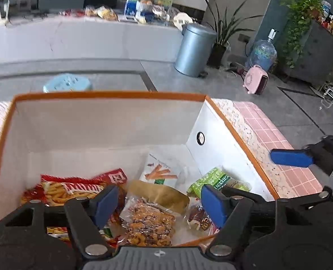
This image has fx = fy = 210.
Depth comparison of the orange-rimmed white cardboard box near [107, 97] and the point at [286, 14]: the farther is the point at [286, 14].
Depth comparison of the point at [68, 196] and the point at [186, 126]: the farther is the point at [186, 126].
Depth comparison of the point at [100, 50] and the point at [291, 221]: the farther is the point at [100, 50].
